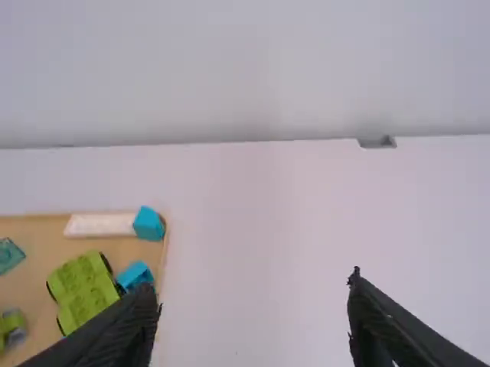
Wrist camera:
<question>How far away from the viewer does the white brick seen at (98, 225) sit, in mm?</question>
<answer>I'd say 389 mm.</answer>
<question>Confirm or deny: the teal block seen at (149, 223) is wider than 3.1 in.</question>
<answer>no</answer>
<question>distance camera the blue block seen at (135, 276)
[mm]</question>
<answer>About 321 mm from the camera.</answer>
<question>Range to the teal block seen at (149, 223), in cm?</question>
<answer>That's 37.0 cm.</answer>
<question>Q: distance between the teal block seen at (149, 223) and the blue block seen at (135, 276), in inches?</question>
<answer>Estimated: 2.8 in.</answer>
